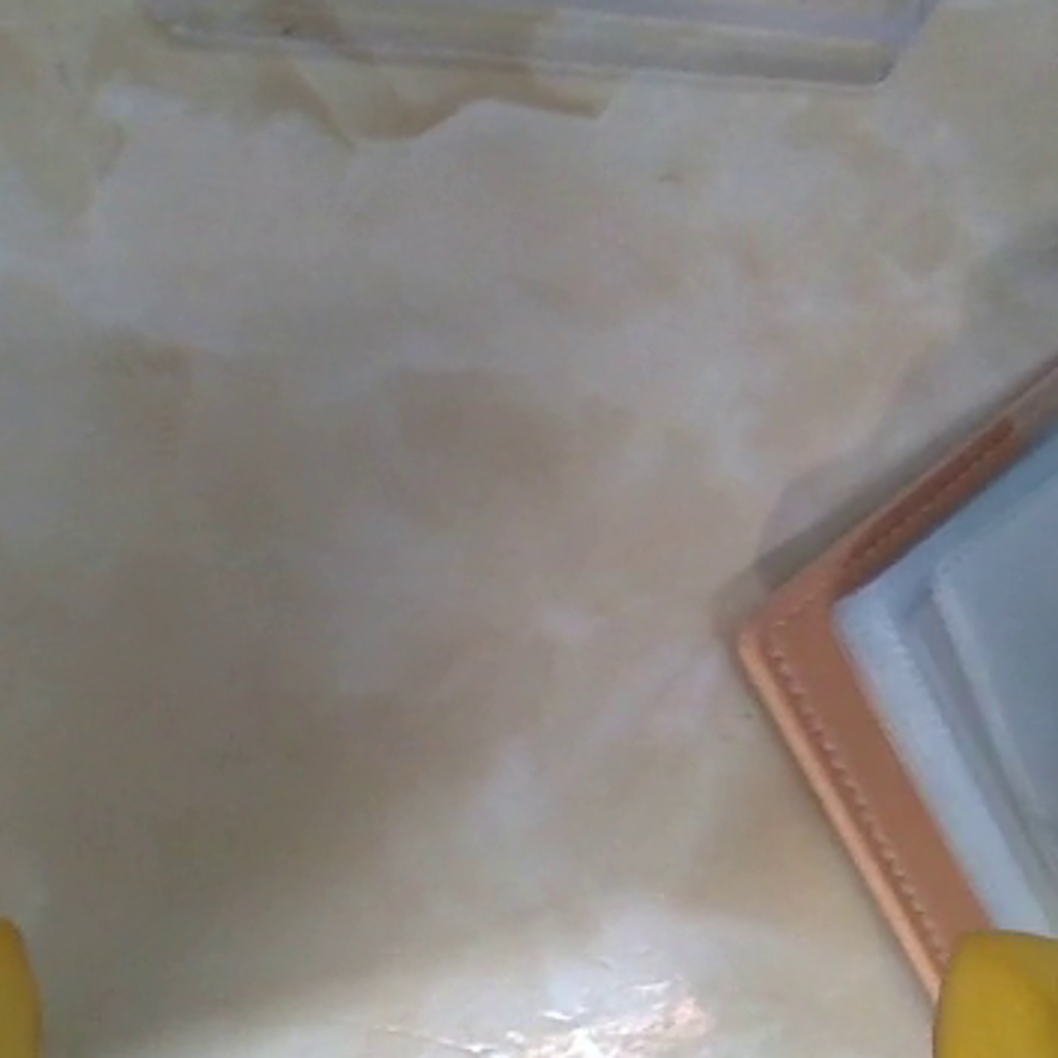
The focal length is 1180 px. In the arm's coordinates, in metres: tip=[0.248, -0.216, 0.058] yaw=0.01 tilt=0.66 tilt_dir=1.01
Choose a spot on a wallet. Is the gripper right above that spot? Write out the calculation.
Wallet: at (1023, 682)
Where the gripper would land: (328, 883)
Offset right in the picture ~ 0.095 m
Offset up in the picture ~ 0.024 m
Picture right, in the arm's axes = (cos(yaw), sin(yaw)) = (cos(0.01), sin(0.01)) = (1.000, 0.010)
Picture up, in the arm's axes = (-sin(yaw), cos(yaw)) = (-0.010, 1.000)
Move = offset right * picture right + offset up * picture up = 0.095 * (1.000, 0.010) + 0.024 * (-0.010, 1.000) = (0.095, 0.025) m
Goal = tip + move = (0.248, -0.216) + (0.095, 0.025) = (0.343, -0.191) m
Distance to move = sqrt(0.095**2 + 0.025**2) = 0.098 m
Lined up (within 0.02 m)? 0.098 >= 0.02, so no
